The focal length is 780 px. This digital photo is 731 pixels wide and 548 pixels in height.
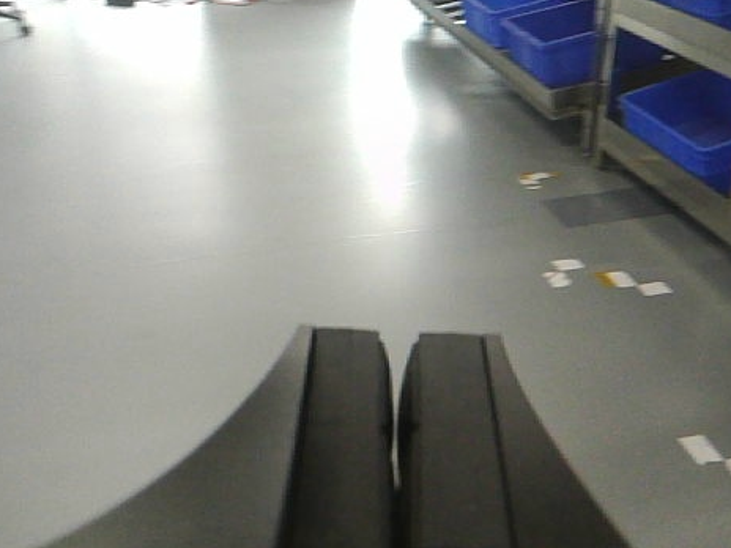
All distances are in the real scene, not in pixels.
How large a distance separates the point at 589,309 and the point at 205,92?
6.356 ft

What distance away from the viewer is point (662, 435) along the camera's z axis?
4.775ft

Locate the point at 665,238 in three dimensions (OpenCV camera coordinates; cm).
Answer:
(78.3, -9.3, 203.2)

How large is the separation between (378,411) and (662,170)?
2143 millimetres

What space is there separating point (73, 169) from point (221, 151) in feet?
1.543

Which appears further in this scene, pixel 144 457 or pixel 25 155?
pixel 25 155

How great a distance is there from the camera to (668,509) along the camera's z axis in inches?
51.99

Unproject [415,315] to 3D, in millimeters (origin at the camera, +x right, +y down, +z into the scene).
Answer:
(113, 94, 1781)

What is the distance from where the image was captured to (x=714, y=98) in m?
2.223

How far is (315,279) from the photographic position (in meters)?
1.920

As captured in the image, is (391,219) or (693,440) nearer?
(693,440)

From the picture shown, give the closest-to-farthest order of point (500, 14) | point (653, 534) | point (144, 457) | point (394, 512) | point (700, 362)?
point (394, 512) < point (653, 534) < point (144, 457) < point (700, 362) < point (500, 14)

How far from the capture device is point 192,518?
76 mm

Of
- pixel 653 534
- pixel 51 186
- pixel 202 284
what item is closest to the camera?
pixel 653 534

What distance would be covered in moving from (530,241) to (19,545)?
133.6cm

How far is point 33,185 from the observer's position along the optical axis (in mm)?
2416

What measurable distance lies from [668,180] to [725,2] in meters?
0.486

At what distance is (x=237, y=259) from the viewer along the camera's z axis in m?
2.011

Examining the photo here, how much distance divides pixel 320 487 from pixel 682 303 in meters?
1.854

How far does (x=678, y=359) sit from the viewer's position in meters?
1.631

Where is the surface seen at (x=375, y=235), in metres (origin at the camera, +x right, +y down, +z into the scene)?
(0.027, -0.105, 2.097)

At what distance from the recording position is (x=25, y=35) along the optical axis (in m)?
3.899
